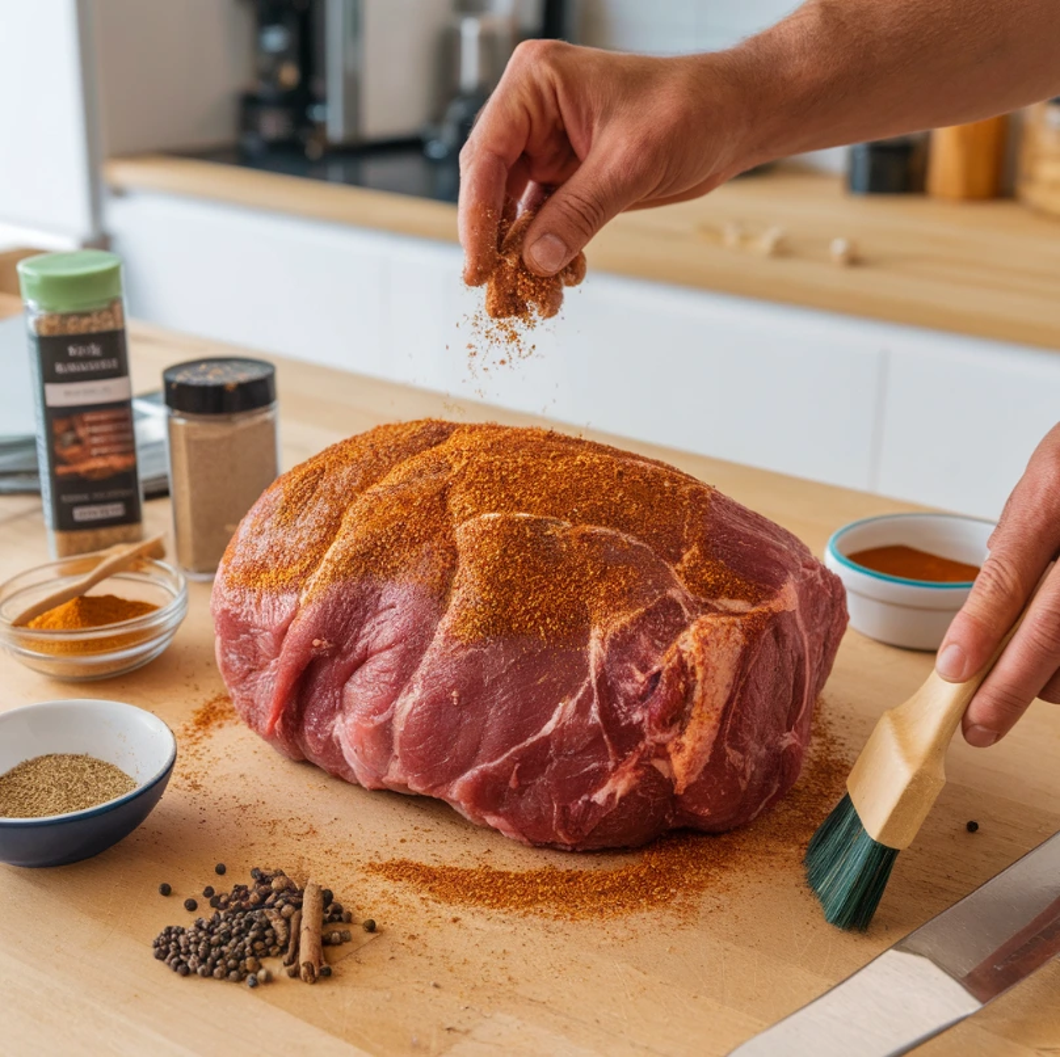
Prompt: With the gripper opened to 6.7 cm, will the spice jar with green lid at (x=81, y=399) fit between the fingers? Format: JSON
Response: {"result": true}

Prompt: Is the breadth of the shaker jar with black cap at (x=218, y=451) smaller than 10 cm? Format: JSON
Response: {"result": true}

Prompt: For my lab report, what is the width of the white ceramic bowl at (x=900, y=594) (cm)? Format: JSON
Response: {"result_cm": 7.0}

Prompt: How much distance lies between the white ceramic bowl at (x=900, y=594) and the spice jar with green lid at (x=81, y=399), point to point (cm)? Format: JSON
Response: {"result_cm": 36.1}

